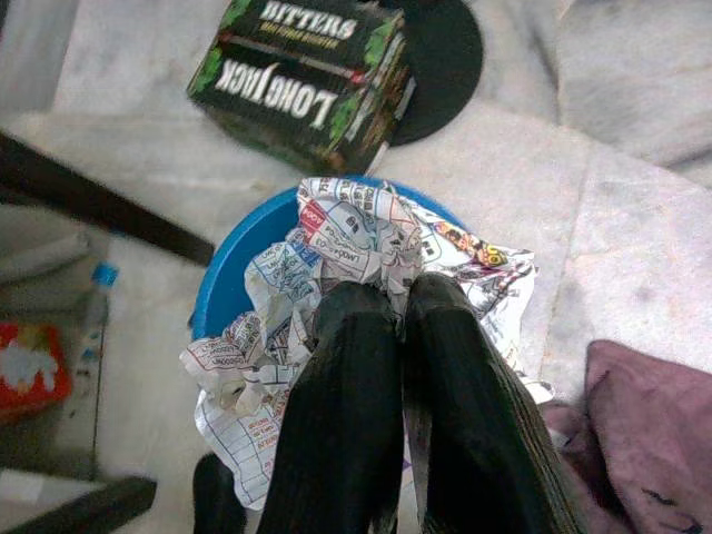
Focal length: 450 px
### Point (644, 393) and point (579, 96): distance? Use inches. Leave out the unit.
15.7

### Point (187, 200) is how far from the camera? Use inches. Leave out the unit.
26.8

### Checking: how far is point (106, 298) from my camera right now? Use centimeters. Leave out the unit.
68.0

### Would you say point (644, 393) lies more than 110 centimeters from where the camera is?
No.

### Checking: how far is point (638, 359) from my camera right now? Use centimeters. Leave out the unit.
55.3

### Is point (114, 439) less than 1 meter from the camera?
Yes.

